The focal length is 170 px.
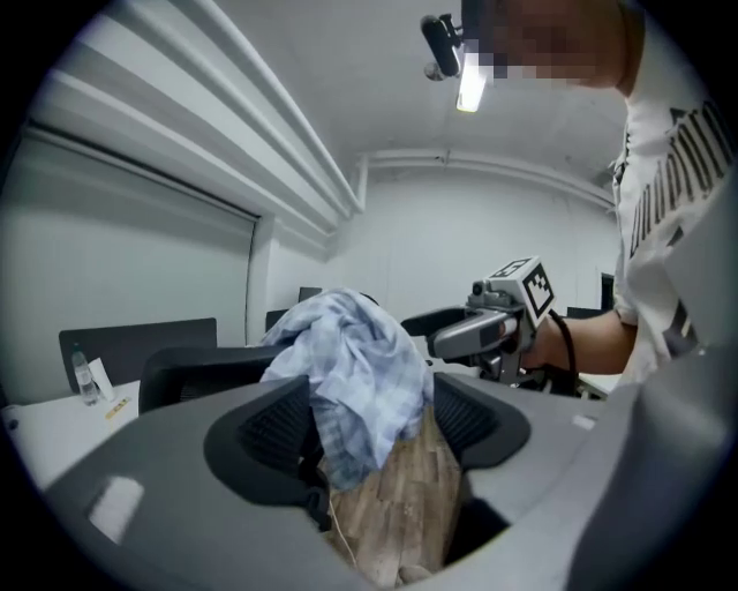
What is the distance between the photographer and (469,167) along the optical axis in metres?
1.58

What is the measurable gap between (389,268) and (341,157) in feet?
5.31

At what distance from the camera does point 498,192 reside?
1.75 meters

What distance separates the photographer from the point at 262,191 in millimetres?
1086

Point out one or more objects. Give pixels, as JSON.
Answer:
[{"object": "clothing", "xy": [352, 369]}]

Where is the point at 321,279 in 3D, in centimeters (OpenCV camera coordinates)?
(-61.9, -17.0, 211.4)

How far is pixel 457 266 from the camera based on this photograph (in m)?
1.86

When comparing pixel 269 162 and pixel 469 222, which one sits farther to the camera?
pixel 469 222

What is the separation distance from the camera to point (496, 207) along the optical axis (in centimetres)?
176.2

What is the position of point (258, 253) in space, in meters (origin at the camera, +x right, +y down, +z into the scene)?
(-0.920, -0.330, 1.270)

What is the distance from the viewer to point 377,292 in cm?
205.2

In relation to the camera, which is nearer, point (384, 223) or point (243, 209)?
point (243, 209)

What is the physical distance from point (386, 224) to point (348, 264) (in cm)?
68.6

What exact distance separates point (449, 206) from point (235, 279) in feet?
7.69

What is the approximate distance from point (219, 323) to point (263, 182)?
1093mm

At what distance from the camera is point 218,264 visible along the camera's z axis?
1.00 meters

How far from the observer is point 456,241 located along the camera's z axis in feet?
6.14

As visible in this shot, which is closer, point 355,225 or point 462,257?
point 462,257
